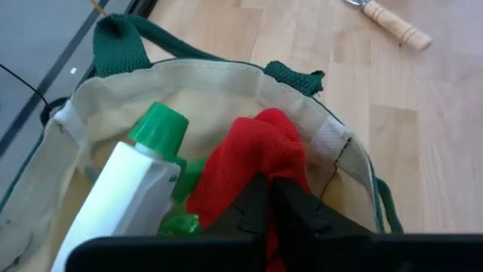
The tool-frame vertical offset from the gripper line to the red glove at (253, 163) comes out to 0.013 metres up.
